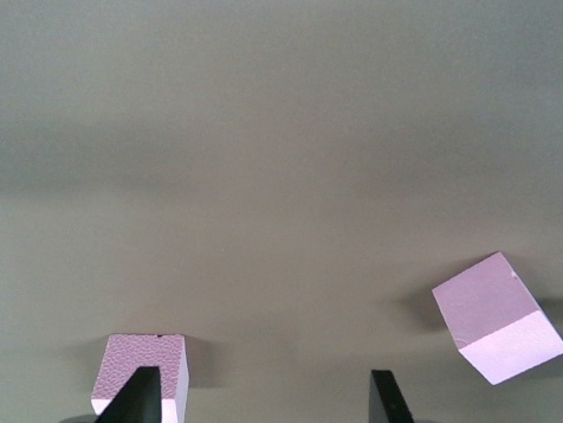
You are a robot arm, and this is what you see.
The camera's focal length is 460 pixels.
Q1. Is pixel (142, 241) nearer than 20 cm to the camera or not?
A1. No.

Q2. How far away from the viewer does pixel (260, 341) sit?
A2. Around 38.6 cm.

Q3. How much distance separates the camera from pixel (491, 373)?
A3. Maybe 32.8 cm.

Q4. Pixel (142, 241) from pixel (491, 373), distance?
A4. My estimate is 26.9 cm.

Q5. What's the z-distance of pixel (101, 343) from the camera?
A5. Around 37.6 cm.

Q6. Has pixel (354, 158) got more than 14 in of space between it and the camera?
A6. No.

